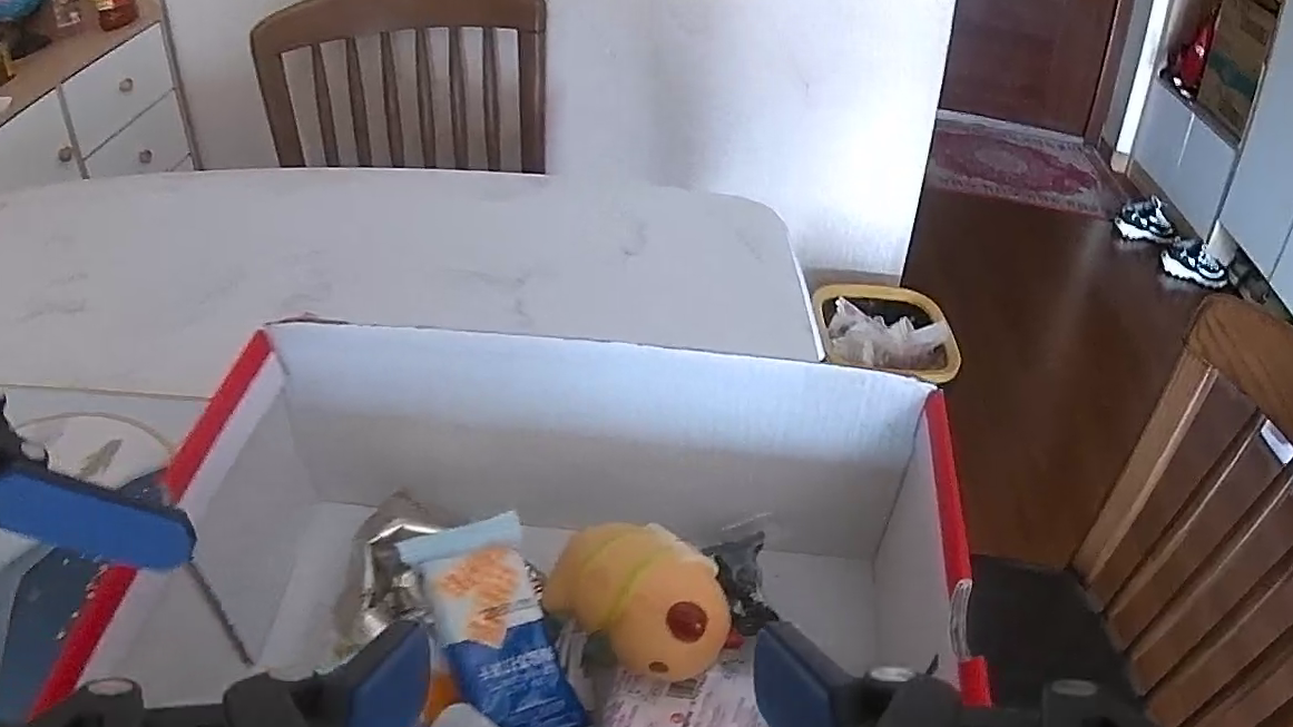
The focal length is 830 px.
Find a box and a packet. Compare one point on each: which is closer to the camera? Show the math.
Box: pixel (1247, 28), depth ≈ 157.7 cm
Packet: pixel (480, 590), depth ≈ 29.5 cm
Comparison: 29.5 < 157.7
Closer to the camera: packet
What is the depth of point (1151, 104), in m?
2.203
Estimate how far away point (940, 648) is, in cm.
24.4
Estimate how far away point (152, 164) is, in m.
1.225
